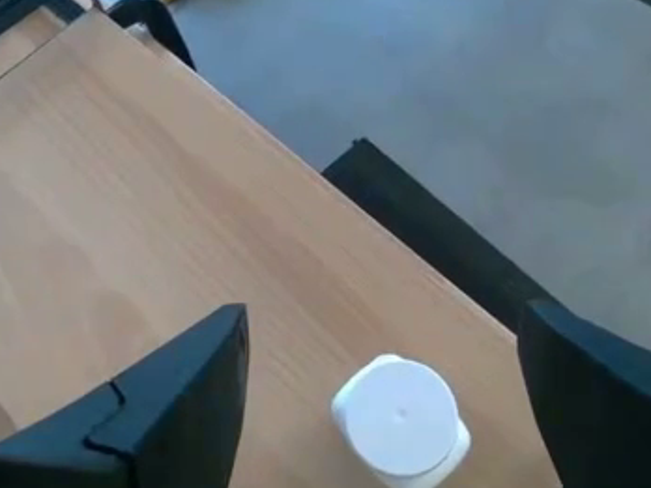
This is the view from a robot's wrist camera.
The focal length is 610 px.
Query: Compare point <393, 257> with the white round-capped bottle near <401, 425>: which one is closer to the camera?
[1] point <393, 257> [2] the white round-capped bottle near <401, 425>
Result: 2
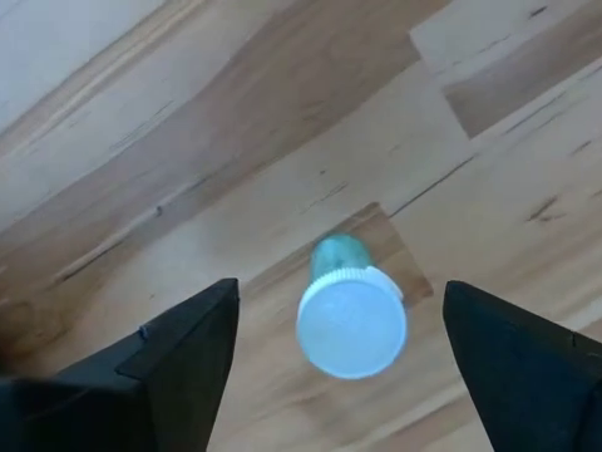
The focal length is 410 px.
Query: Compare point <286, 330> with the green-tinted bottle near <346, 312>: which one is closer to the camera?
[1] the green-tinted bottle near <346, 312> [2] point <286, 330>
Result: 1
